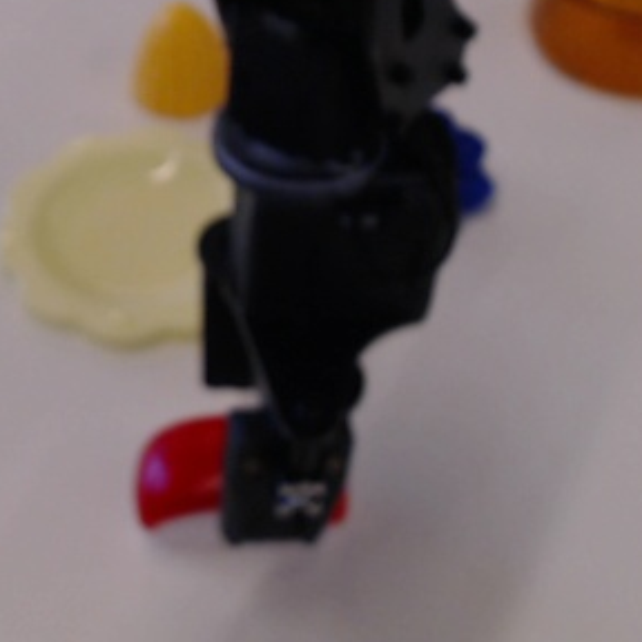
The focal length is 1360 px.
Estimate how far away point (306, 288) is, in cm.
32.2
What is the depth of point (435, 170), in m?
0.303
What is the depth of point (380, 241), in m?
0.314
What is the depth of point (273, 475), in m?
0.325
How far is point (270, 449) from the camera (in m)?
0.318
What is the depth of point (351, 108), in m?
0.290
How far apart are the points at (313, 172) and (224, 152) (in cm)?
2.1
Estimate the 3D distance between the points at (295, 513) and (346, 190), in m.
0.097
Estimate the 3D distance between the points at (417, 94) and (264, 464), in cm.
9.4
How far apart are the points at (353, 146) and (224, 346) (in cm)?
10.7
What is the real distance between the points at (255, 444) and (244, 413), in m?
0.013
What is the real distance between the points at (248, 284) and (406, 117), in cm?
5.6
